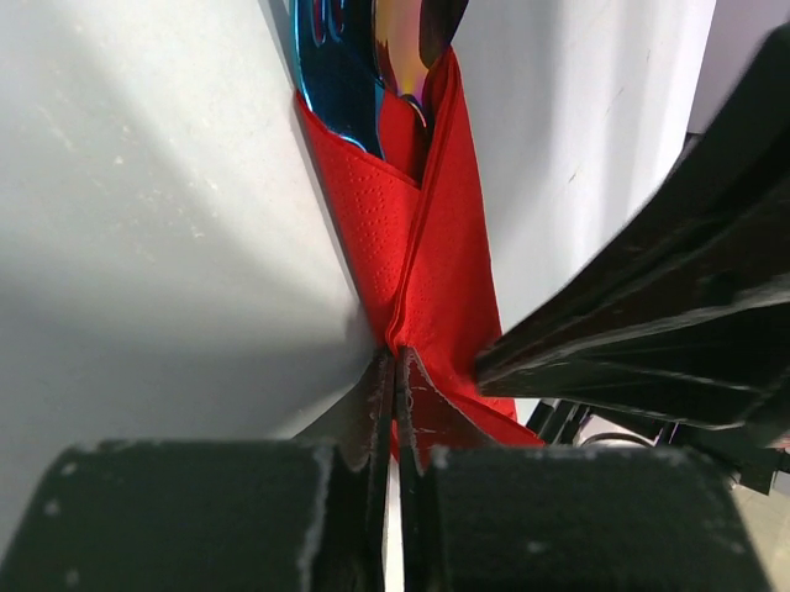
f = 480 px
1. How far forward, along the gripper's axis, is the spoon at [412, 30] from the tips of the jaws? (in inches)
1.3
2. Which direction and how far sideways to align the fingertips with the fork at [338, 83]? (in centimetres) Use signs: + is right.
-1.1
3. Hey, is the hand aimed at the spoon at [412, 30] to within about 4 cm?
No.
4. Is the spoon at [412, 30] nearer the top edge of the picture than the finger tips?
Yes.
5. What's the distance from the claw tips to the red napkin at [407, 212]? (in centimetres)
4.6
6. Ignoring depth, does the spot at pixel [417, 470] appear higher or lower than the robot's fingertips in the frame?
Lower.
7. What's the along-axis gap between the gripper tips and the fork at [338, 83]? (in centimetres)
1.6
